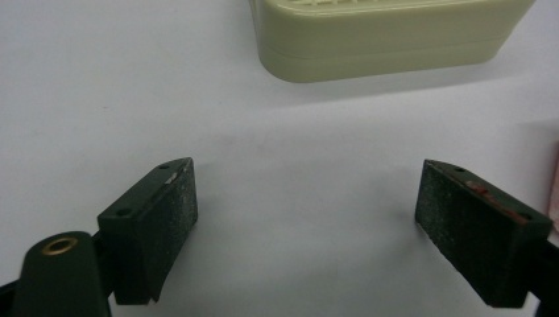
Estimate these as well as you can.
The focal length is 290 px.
Estimate the true distance between the pink soap at [557, 184] and the surface at [128, 303]. No need to be exact. Use a full sentence.
The estimated distance from the surface at [128, 303] to the pink soap at [557, 184] is 0.15 meters.
Depth to the pink soap at [557, 184], please. No need to be exact. Use a full sentence.
The pink soap at [557, 184] has a depth from the camera of 0.11 meters.
In this picture, how far from the camera is the surface at [128, 303]? No need to be exact. Use a full sentence.
The camera sees the surface at [128, 303] at a depth of 0.06 meters.
Which is the more distant of the soap dish at [388, 40] and the surface at [289, 271]? Use a full sentence.
Of the two, the soap dish at [388, 40] and the surface at [289, 271], the farther is the soap dish at [388, 40].
distance from camera to the surface at [417, 97]? No need to be exact. Use a full sentence.
The distance from the camera to the surface at [417, 97] is 0.13 meters.
Estimate the camera's range to the surface at [265, 301]. No need to be exact. Use a full sentence.
Judging by eye, the surface at [265, 301] is 0.09 meters from the camera.
Please report the distance between the lens and the surface at [169, 241]. No need to be exact. Use a full sentence.
From the lens, the surface at [169, 241] is about 0.07 meters away.
